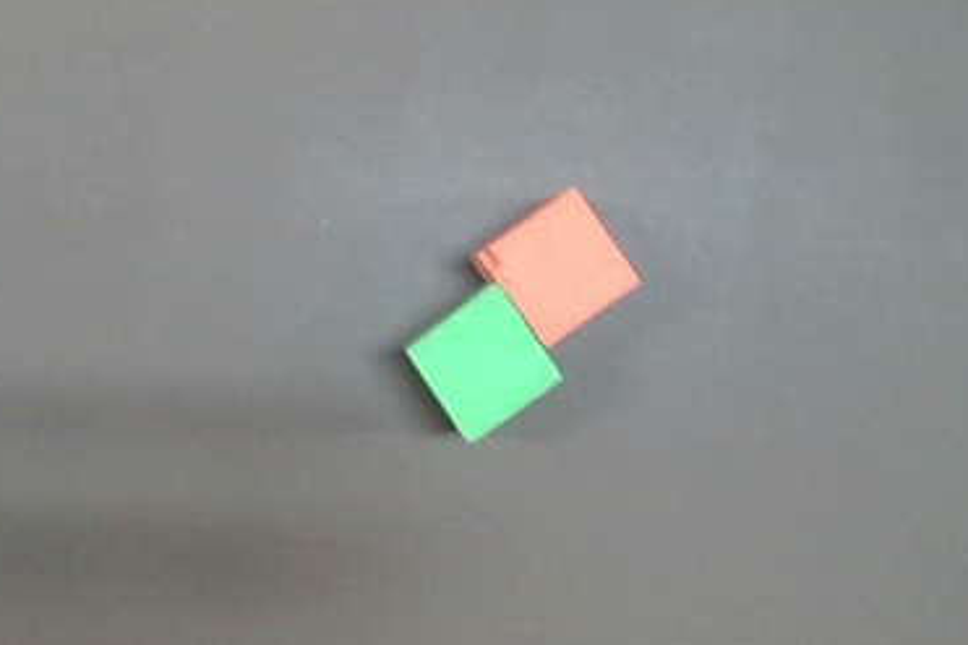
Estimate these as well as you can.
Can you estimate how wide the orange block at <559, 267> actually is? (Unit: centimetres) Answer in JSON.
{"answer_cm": 5.8}
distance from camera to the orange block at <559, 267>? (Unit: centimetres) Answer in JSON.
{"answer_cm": 51.1}
